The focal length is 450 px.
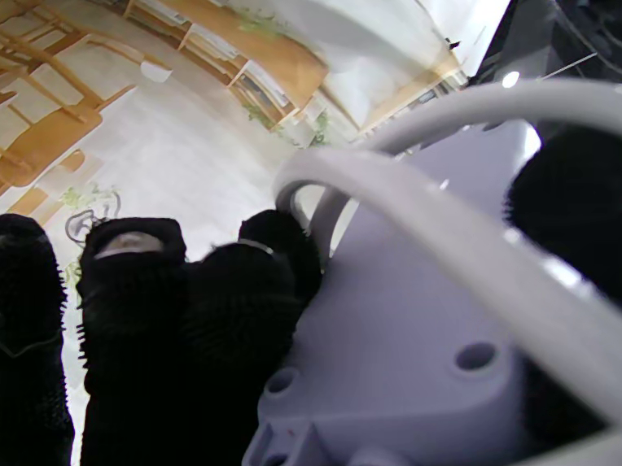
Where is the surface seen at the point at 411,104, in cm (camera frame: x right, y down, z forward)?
(23.5, -31.0, 114.2)

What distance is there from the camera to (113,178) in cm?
60.6

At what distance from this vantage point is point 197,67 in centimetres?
79.0

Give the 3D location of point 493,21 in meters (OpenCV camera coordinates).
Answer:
(0.959, -1.133, 2.606)

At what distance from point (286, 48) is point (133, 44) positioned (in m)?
0.325

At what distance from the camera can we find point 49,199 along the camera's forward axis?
21.51 inches

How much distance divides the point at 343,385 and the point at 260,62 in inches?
34.62

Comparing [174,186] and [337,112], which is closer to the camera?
[174,186]

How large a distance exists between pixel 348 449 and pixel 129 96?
72.6cm

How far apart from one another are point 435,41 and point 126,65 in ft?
2.688

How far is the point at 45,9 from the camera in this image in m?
0.722

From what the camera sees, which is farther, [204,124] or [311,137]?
[311,137]

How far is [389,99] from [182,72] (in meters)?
0.518

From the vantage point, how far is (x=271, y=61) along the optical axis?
890mm

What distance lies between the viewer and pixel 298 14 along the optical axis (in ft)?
3.413

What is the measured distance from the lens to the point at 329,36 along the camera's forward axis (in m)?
1.055

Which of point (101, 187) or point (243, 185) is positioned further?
point (243, 185)

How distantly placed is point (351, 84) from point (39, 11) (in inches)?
24.80

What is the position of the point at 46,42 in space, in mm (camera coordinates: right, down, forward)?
(-421, -305, 664)

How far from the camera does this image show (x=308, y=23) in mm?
1040

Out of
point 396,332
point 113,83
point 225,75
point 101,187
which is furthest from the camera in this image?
point 225,75

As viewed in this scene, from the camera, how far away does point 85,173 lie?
588 millimetres

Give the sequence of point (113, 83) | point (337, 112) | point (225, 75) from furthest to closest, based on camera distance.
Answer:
point (337, 112) → point (225, 75) → point (113, 83)
